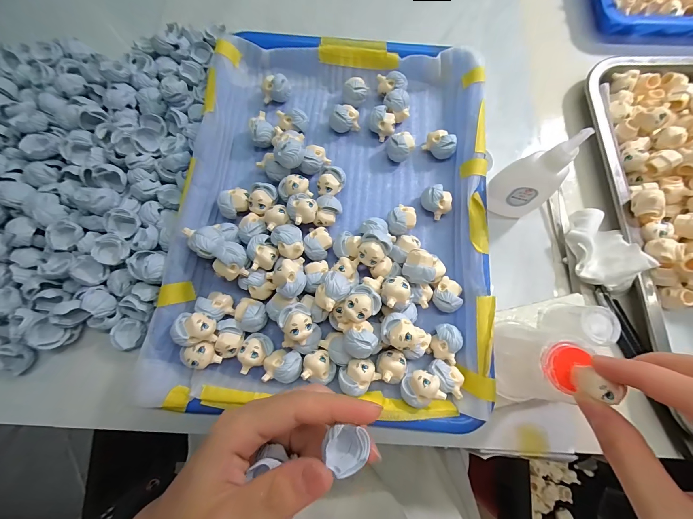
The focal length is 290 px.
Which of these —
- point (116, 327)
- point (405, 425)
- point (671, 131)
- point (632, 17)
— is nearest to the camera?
point (405, 425)

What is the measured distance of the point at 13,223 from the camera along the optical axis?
0.754 ft

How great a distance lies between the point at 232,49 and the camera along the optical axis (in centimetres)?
28.0

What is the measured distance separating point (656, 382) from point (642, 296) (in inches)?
5.83

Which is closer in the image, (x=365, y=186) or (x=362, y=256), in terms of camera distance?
(x=362, y=256)

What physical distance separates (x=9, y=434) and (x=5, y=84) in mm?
699

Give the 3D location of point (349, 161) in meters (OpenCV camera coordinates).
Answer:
(0.003, -0.093, 0.276)

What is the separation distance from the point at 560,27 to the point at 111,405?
1.884 ft

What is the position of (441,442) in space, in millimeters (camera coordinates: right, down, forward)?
(74, 142, 226)

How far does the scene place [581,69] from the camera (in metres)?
0.308

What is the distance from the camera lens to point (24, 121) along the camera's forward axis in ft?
0.824

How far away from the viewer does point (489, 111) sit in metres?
0.301

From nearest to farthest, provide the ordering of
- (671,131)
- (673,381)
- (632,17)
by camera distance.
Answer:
1. (673,381)
2. (671,131)
3. (632,17)

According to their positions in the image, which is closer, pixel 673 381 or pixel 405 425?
pixel 673 381

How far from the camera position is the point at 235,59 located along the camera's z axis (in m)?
0.282

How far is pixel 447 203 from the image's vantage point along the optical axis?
25.2cm

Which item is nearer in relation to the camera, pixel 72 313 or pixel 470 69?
pixel 72 313

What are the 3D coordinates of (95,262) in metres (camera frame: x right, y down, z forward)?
(-0.198, 0.002, 0.230)

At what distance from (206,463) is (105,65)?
13.29 inches

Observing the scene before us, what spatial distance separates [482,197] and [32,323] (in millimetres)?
357

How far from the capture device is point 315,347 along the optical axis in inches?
8.74

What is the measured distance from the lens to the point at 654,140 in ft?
0.872

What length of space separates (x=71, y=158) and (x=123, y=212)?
74 mm
